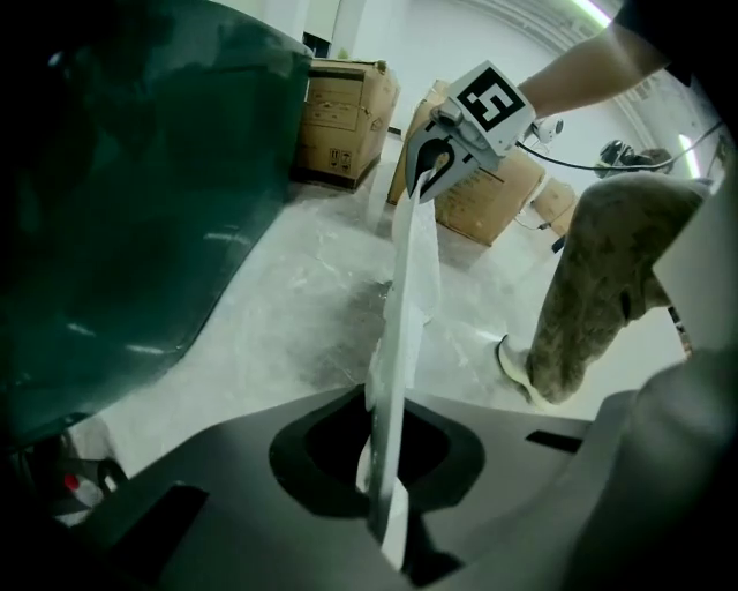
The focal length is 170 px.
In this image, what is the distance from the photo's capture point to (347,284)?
47.0cm

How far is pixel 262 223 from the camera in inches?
18.29

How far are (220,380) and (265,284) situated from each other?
252 millimetres

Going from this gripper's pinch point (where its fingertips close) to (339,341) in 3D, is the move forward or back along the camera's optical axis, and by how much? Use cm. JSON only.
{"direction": "forward", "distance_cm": 27.2}

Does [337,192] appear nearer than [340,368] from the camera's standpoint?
No

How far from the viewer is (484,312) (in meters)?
0.531

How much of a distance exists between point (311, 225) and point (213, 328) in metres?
0.440

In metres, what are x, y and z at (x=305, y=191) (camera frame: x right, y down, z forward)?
(-0.288, -0.478, 0.699)

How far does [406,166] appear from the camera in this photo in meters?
0.215

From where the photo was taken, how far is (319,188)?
28.76 inches

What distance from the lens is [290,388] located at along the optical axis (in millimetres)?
305

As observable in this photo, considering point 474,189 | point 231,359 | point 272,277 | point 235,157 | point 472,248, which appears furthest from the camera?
point 472,248

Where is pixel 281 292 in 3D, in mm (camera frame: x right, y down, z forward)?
(-218, -7, 414)

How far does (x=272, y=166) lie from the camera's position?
0.387m

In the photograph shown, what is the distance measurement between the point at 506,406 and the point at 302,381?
1.788ft

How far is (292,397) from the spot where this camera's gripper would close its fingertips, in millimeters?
285

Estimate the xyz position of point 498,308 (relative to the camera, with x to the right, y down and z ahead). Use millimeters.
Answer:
(486, 50, 555)

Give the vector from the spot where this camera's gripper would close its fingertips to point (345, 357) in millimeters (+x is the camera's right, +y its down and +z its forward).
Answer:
(-57, 82, 255)

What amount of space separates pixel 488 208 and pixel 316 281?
773mm

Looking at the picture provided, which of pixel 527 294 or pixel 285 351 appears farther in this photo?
pixel 527 294

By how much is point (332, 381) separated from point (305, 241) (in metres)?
0.419

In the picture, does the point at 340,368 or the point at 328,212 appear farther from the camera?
the point at 328,212

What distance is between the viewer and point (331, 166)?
0.664 metres

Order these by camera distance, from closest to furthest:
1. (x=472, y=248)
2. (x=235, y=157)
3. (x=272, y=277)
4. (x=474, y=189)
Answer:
(x=235, y=157)
(x=272, y=277)
(x=474, y=189)
(x=472, y=248)

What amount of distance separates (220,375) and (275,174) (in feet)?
1.798

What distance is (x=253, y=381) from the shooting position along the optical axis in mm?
293

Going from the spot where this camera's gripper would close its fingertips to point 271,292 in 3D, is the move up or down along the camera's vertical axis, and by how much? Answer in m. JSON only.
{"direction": "up", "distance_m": 0.060}
